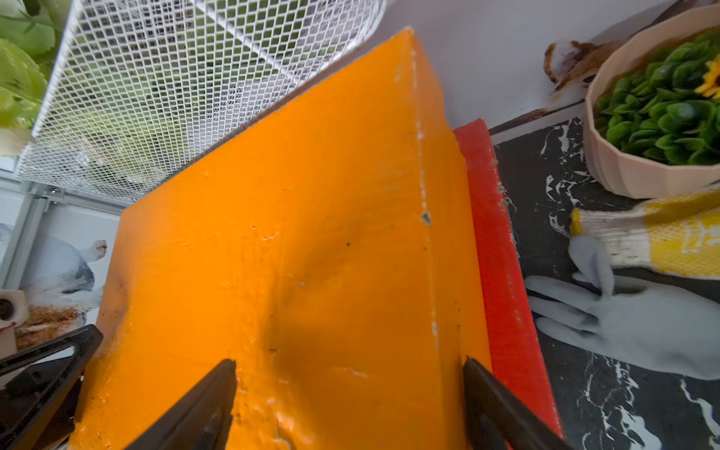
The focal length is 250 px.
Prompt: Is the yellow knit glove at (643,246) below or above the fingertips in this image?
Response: above

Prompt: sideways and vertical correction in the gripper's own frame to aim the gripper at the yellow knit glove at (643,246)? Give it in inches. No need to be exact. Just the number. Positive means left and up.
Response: [-12, -2]

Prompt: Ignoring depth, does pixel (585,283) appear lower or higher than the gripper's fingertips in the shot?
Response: higher

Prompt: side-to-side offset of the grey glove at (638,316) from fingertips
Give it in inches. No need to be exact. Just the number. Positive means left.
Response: -11

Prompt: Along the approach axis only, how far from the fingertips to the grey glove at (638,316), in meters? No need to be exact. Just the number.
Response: 0.13

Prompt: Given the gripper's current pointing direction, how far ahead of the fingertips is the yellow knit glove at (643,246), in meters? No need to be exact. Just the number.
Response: 0.17

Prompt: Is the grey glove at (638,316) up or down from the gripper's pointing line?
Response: down

